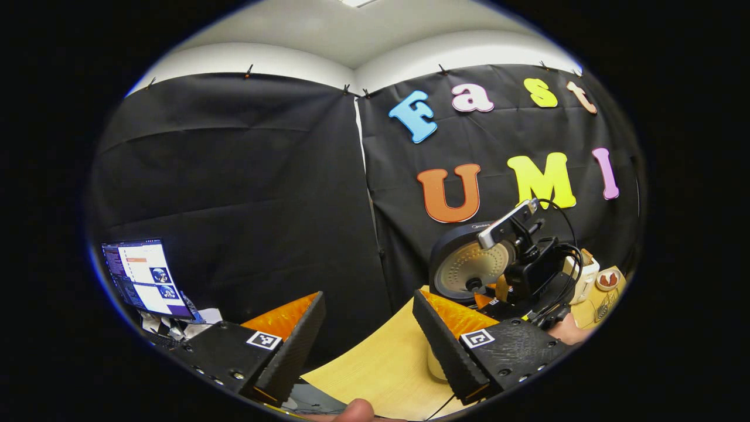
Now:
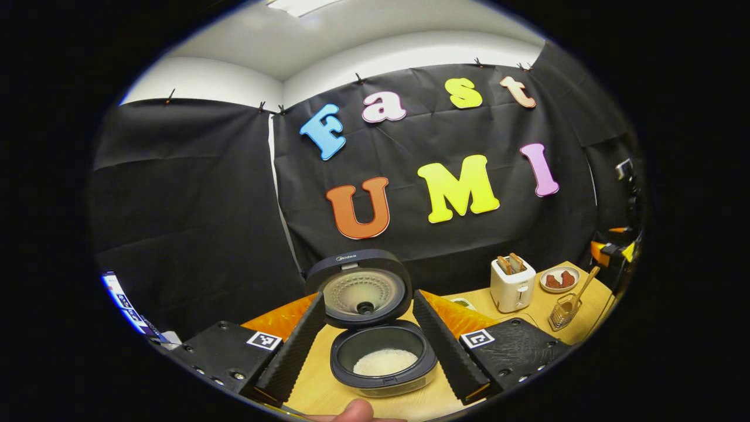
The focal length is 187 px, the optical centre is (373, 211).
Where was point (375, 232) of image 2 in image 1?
[464, 217]
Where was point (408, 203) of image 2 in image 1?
[497, 191]
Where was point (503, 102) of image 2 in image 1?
[574, 106]
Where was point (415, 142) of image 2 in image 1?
[504, 134]
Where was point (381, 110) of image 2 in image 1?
[470, 101]
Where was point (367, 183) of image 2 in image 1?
[460, 168]
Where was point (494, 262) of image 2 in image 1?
[569, 256]
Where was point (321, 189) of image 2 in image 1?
[412, 170]
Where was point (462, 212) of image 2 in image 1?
[544, 206]
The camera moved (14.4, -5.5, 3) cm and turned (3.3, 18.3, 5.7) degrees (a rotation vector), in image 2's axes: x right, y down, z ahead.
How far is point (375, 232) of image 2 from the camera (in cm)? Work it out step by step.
Same point in image 1: (464, 217)
Lens distortion: too large to triangulate
Depth by eye ≈ 84.5 cm
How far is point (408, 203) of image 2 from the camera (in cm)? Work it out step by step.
Same point in image 1: (497, 191)
Lens distortion: too large to triangulate
Depth by eye ≈ 81.1 cm
